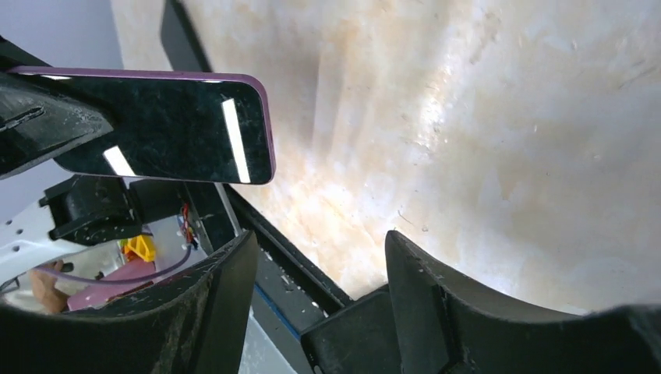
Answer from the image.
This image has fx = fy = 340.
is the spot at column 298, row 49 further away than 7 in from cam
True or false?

True

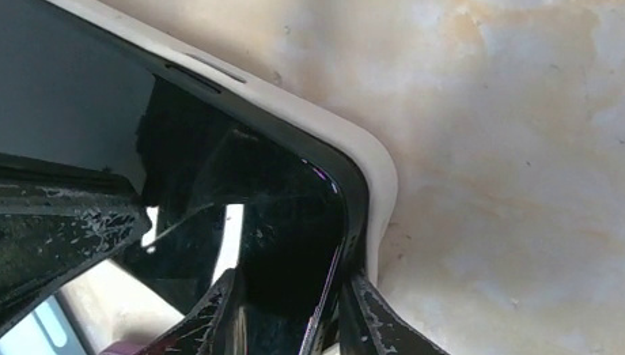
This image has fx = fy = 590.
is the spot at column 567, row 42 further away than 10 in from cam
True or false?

False

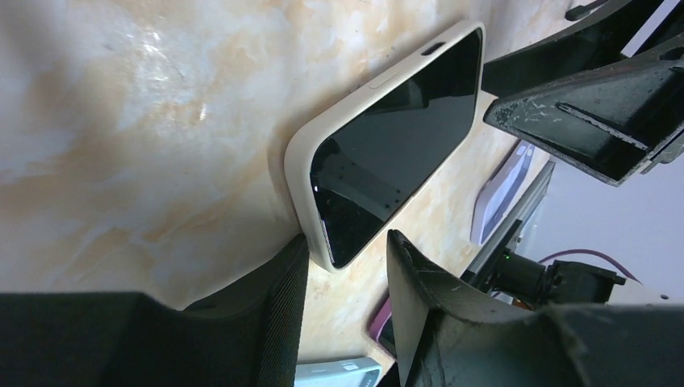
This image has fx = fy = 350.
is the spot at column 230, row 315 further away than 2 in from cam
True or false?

True

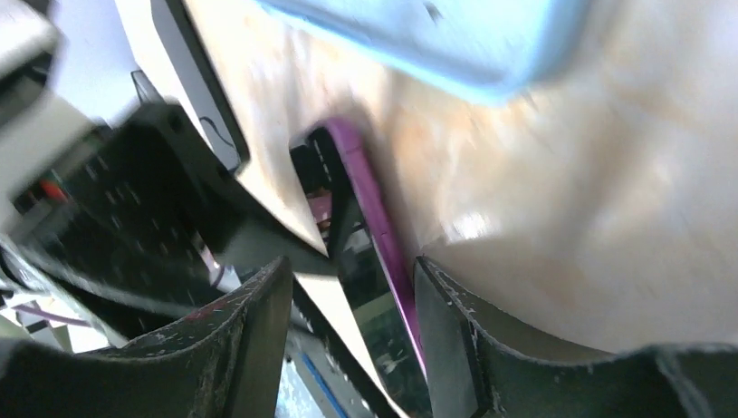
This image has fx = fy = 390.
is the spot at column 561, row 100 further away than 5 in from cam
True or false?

False

